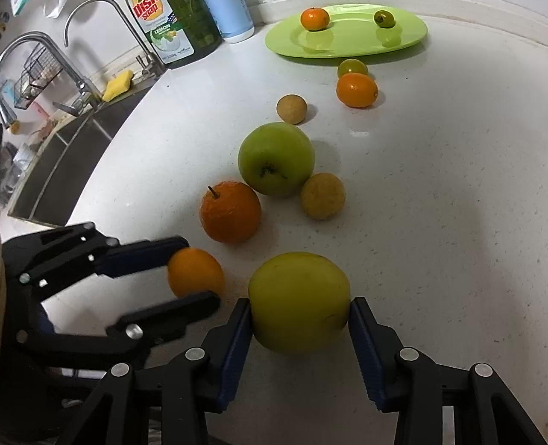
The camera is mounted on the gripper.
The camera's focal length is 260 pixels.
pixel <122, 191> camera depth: 0.27 m
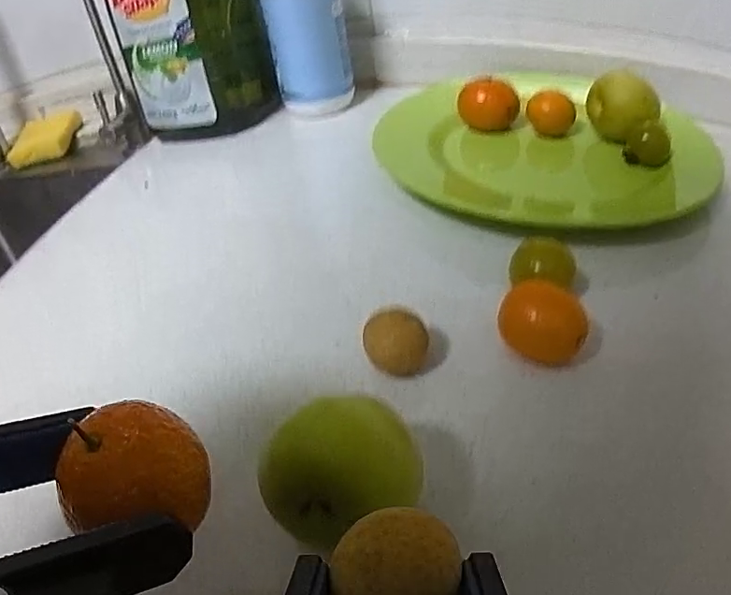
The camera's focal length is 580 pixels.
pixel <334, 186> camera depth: 0.36 m
